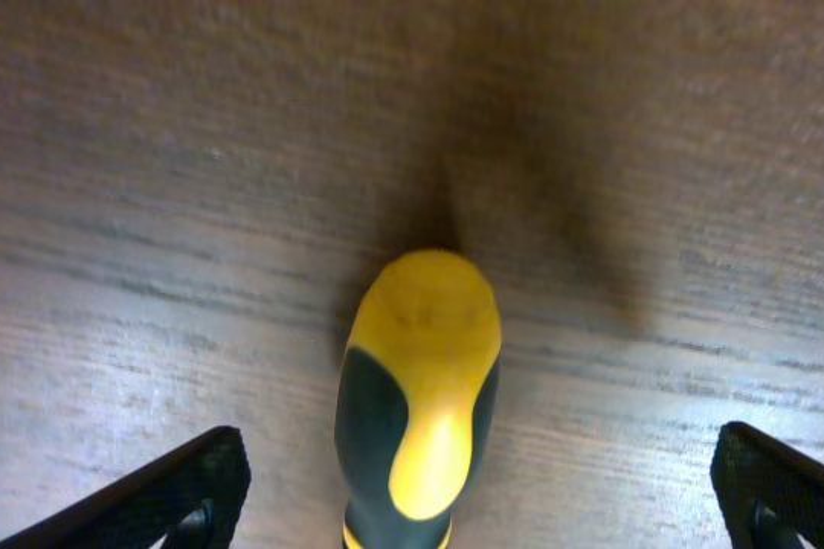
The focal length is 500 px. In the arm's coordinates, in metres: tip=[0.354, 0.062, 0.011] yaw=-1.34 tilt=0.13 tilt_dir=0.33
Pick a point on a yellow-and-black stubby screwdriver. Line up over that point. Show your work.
Yellow-and-black stubby screwdriver: at (418, 375)
Going straight down, the gripper lands at: (479, 450)
Gap right in the picture ≈ -0.010 m
Gap up in the picture ≈ 0.021 m
Picture right, in the arm's axes = (cos(yaw), sin(yaw)) = (cos(-1.34), sin(-1.34)) = (0.229, -0.973)
Picture up, in the arm's axes = (-sin(yaw), cos(yaw)) = (0.973, 0.229)
Move = gap right · picture right + gap up · picture up = -0.010 · (0.229, -0.973) + 0.021 · (0.973, 0.229) = (0.018, 0.015) m
Target = tip + move = (0.354, 0.062) + (0.018, 0.015) = (0.372, 0.077) m
Distance to move = √(0.018² + 0.015²) = 0.023 m
Already lined up (within 0.02 m)? 0.023 ≥ 0.02, so no
